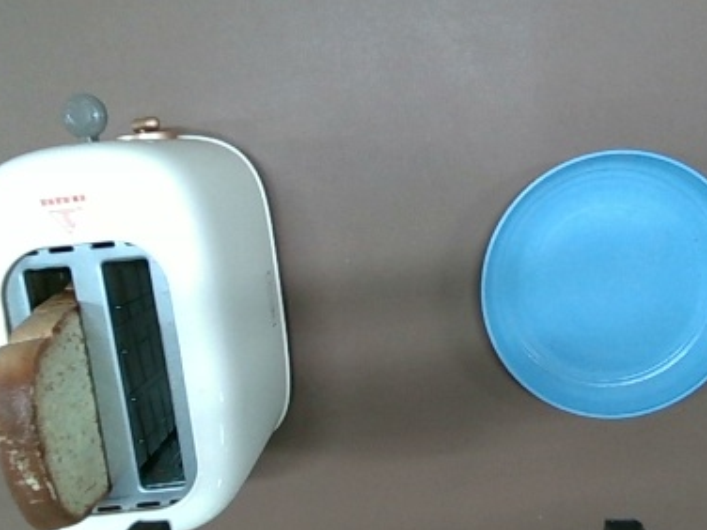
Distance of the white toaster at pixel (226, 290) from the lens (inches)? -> About 16.3 in from the camera.
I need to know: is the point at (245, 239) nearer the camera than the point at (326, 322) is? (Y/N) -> Y
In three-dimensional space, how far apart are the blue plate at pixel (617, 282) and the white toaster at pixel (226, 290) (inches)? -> ~11.4 in
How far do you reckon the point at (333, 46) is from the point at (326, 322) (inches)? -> About 8.0 in, straight-line.
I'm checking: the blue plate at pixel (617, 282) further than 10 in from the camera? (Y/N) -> Y
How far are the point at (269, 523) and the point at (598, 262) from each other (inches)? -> Close to 12.9 in.
